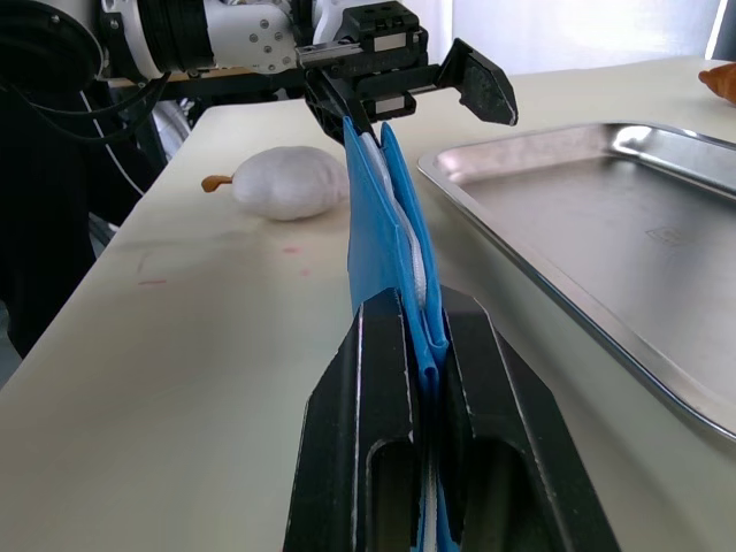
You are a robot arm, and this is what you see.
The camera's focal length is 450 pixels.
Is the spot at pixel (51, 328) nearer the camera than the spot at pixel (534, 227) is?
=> yes
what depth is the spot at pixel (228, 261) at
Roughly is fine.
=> Around 29cm.
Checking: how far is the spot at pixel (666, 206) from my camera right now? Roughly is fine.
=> Estimated at 30cm.
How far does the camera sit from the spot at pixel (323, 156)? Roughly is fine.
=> Maybe 30cm.
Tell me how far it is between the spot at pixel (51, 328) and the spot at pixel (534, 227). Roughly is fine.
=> roughly 28cm
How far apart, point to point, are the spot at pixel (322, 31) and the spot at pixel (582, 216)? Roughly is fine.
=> They're about 20cm apart.
